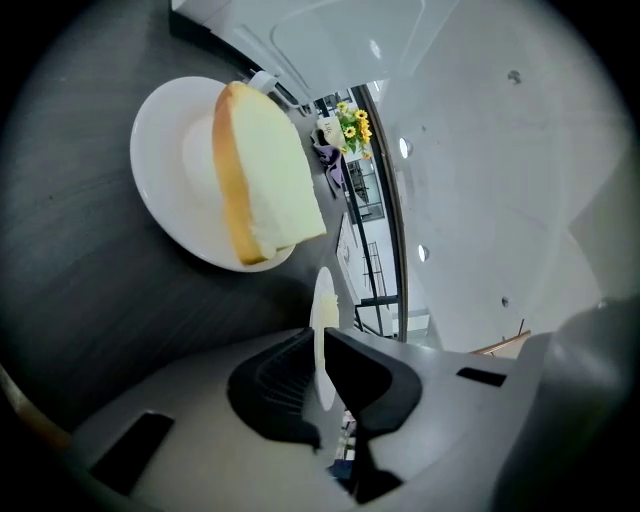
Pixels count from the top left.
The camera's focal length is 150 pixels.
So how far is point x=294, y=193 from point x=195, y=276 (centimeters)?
8.6

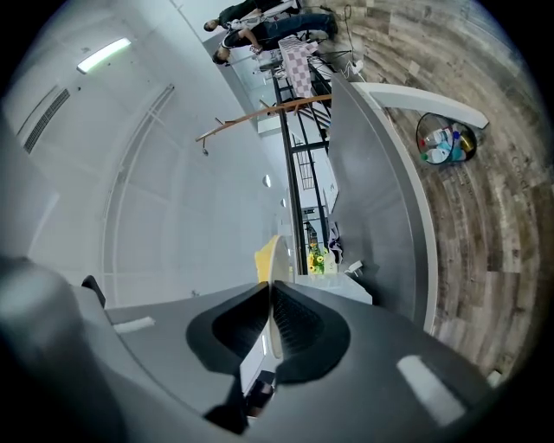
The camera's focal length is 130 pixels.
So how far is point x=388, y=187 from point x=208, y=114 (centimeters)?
452.8

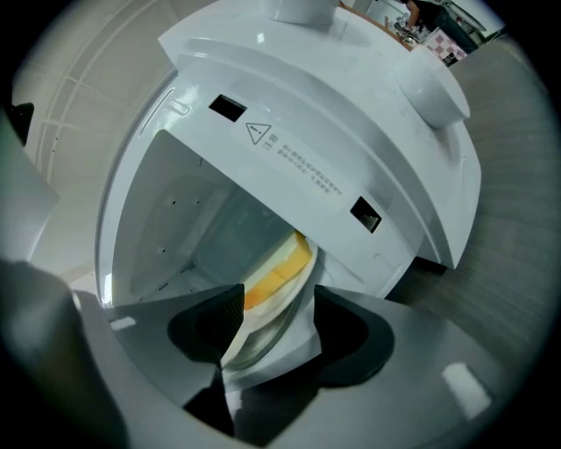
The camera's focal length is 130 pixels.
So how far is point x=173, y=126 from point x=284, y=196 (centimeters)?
8.6

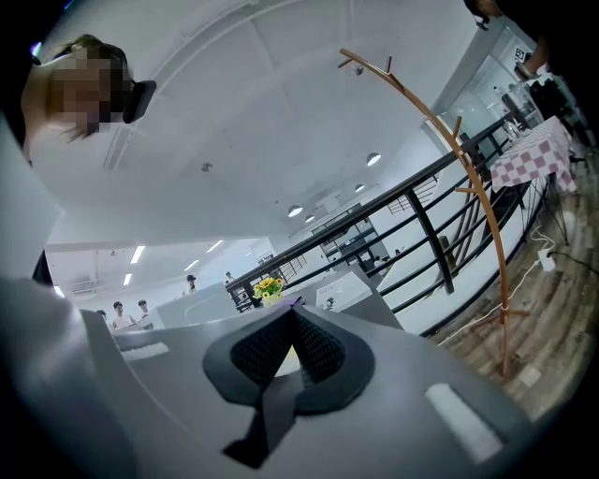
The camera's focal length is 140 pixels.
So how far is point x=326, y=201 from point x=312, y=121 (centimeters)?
410.9

